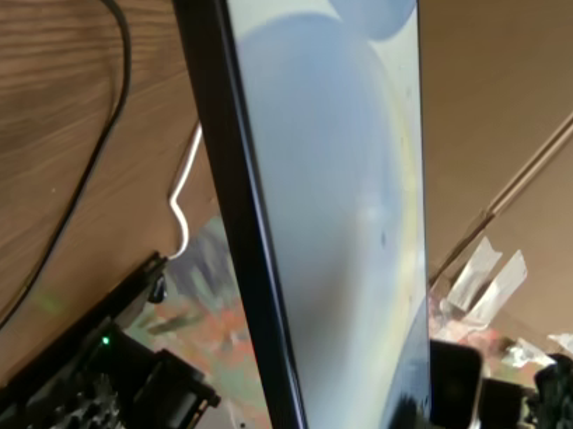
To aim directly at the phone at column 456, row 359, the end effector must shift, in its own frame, down.
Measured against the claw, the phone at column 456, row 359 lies right.
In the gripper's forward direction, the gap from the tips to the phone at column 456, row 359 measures 0.110 m.
